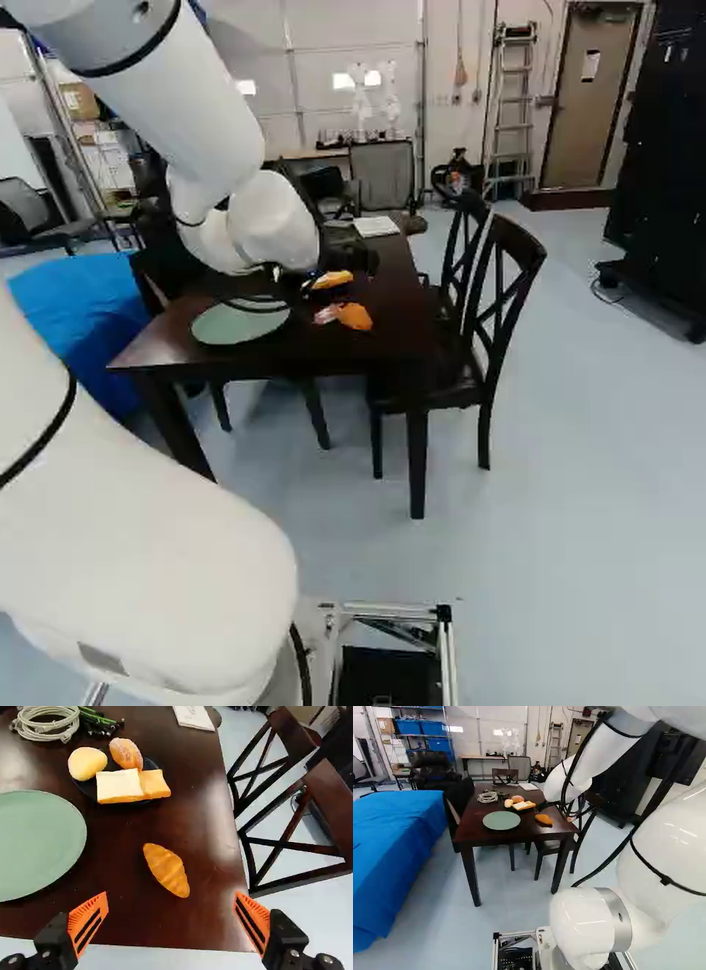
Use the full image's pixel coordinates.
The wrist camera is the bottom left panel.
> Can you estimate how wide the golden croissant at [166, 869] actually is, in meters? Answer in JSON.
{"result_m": 0.066}
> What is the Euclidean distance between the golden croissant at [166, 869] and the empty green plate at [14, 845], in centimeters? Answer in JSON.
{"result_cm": 30.0}
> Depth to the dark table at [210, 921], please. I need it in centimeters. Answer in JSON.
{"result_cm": 32.9}
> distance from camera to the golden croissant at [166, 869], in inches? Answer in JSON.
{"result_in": 12.5}
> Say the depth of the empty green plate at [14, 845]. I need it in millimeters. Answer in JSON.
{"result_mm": 306}
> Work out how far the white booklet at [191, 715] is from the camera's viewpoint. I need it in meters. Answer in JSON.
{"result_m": 0.719}
